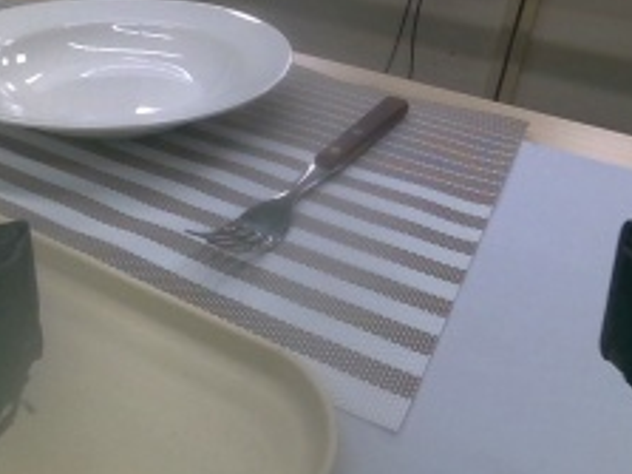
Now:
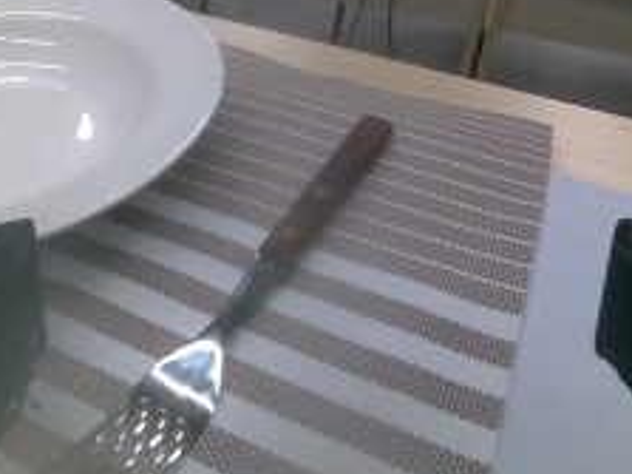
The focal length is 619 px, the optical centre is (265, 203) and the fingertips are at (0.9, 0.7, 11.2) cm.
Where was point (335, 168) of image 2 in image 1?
[368, 120]
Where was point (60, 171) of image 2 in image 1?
[174, 110]
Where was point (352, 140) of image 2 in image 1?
[380, 107]
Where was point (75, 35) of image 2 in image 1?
[185, 34]
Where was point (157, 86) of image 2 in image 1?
[243, 63]
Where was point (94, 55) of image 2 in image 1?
[197, 47]
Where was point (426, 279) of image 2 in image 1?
[428, 185]
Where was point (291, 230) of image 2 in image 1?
[338, 149]
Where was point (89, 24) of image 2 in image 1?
[195, 27]
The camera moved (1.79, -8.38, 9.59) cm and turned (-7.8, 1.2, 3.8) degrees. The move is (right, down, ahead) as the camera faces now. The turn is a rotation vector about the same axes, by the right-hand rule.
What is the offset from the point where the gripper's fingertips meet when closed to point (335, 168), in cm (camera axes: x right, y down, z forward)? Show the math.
Same point in image 1: (368, 120)
Lens distortion: small
With the camera's turn undone = (368, 120) rotated by (7.8, -1.2, -3.8) degrees = (349, 26)
Parallax in y = 26 − 168 = -142 px
Pixels from centre = 26 − 203 = -177 px
Depth = (focal length × move down − pixels from centre × move ahead) ÷ parallax = (619 × (-8.38) − (-177) × 9.59) ÷ (-142) = (-5187.22 − (-1697.43)) ÷ (-142) = -3489.79 ÷ (-142) = 24.6 cm
Right of the camera = (x − centre x) × depth ÷ focal length = (335 − 265) × 24.6 ÷ 619 = 2.8 cm
Down from the camera = (y − centre y) × depth ÷ focal length = (168 − 203) × 24.6 ÷ 619 = -1.4 cm
From the fingertips = (right, down, depth) − fingertips = (2.8, -1.4, 24.6) − (0.9, 0.7, 11.2) = (1.9, -2.1, 13.4) cm
If I closed now, would that point be between the fingertips? no
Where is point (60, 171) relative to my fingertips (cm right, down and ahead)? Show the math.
Same point in image 1: (174, 110)
Lens distortion: small
With the camera's turn undone = (174, 110) rotated by (7.8, -1.2, -3.8) degrees = (149, 28)
Parallax in y = 28 − 171 = -143 px
Pixels from centre = 28 − 203 = -175 px
Depth = (focal length × move down − pixels from centre × move ahead) ÷ parallax = (619 × (-8.38) − (-175) × 9.59) ÷ (-143) = (-5187.22 − (-1678.25)) ÷ (-143) = -3508.97 ÷ (-143) = 24.5 cm
Right of the camera = (x − centre x) × depth ÷ focal length = (60 − 265) × 24.5 ÷ 619 = -8.1 cm
Down from the camera = (y − centre y) × depth ÷ focal length = (171 − 203) × 24.5 ÷ 619 = -1.3 cm
From the fingertips = (right, down, depth) − fingertips = (-8.1, -1.3, 24.5) − (0.9, 0.7, 11.2) = (-9.0, -2.0, 13.3) cm
If I closed now, would that point be between the fingertips? no
